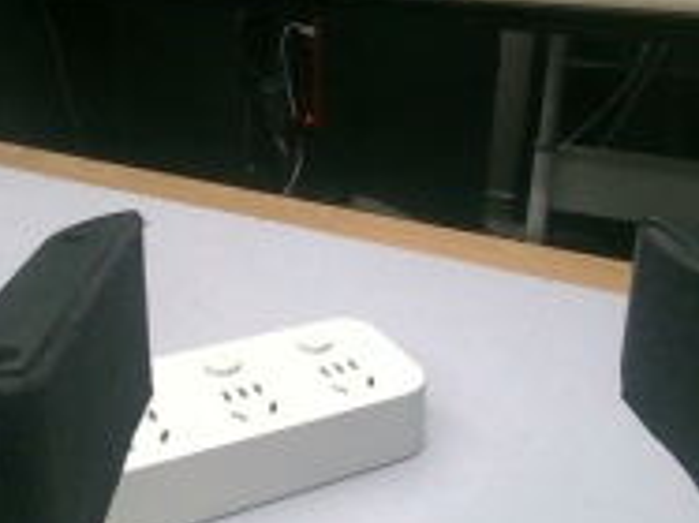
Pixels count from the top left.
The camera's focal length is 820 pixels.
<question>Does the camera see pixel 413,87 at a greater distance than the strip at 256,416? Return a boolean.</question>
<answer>True</answer>
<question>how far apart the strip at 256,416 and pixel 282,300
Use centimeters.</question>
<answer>16.4 centimeters.</answer>
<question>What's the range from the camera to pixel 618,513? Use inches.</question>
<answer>12.3 inches.</answer>
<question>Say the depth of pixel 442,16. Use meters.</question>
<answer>1.210 meters.</answer>
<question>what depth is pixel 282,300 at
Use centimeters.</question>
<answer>46.2 centimeters.</answer>
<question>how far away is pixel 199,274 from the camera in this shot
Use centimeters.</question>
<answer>48.9 centimeters.</answer>
